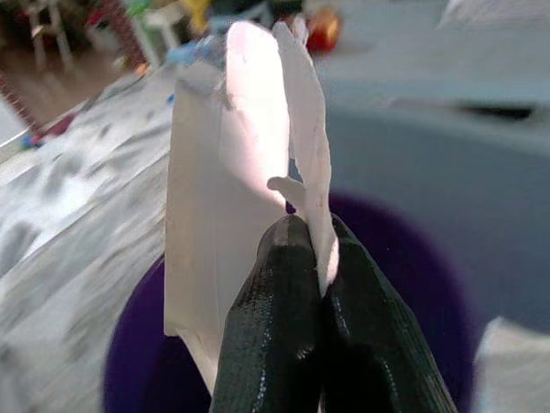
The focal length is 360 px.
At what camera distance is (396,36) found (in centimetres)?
86.7

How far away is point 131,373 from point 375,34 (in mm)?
916

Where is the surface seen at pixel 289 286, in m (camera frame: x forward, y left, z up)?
(0.063, -0.002, -0.014)

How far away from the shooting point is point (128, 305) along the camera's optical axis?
30.9 centimetres

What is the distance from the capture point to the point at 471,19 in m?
0.836

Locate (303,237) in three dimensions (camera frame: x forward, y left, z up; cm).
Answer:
(6.9, -0.5, -0.6)

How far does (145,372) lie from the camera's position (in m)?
0.309

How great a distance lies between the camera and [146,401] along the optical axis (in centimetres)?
29.9

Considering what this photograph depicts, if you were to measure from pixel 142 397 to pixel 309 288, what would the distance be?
0.299 meters

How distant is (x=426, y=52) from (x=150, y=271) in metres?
0.769

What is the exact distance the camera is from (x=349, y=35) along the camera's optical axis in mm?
931

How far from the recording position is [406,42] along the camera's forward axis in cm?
84.2

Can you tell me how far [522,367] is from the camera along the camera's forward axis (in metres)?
0.766

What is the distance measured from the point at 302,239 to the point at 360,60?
0.861 metres

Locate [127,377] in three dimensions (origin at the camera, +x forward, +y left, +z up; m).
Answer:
(0.292, 0.120, -0.140)

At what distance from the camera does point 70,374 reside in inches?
37.39
